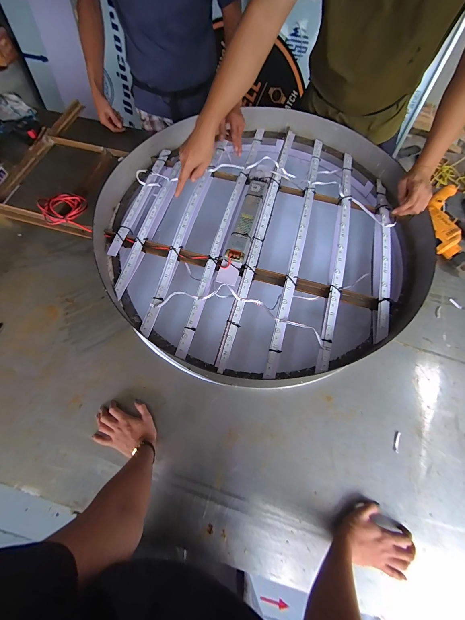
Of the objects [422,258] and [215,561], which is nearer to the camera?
[215,561]

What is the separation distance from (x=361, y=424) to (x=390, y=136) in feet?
3.17

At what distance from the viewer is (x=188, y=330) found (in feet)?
2.06

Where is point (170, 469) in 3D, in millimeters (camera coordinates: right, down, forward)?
(-147, 376, 606)

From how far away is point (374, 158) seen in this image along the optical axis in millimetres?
846

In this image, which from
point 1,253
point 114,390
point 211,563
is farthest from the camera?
point 1,253

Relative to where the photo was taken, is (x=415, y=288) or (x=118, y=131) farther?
(x=118, y=131)

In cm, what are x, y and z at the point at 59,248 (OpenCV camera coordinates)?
(-55.4, -19.7, 82.3)

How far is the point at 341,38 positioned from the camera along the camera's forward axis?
2.180 ft

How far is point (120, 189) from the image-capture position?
2.560 ft

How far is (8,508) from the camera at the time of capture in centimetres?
121.8

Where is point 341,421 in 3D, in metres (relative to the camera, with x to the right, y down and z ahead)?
(0.266, 0.271, 0.626)

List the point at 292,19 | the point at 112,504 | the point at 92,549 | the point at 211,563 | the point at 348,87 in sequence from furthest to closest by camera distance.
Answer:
the point at 292,19 > the point at 348,87 > the point at 211,563 > the point at 112,504 > the point at 92,549

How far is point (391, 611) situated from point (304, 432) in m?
1.10

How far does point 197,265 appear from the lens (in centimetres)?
73.5

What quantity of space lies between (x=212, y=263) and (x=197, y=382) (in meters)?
0.32

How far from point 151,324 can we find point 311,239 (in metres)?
0.57

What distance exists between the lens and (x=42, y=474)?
584mm

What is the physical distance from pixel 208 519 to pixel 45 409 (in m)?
0.48

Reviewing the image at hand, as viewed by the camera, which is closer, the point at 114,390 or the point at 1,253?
the point at 114,390

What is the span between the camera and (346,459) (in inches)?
23.49

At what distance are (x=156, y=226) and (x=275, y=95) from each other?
130.2 cm

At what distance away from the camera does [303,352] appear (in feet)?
2.30
